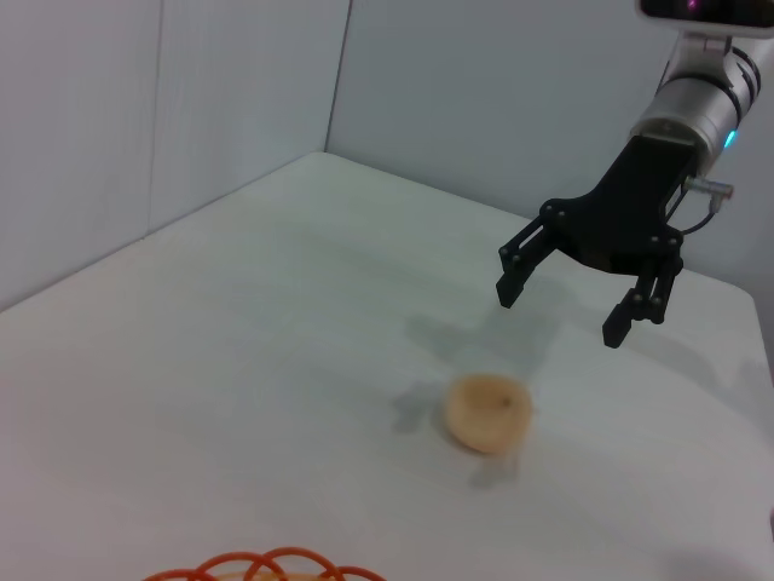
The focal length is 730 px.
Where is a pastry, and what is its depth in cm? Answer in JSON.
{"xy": [489, 410], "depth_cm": 54.8}
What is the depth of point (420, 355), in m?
0.622
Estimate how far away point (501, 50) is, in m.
0.898
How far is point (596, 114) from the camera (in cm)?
89.1
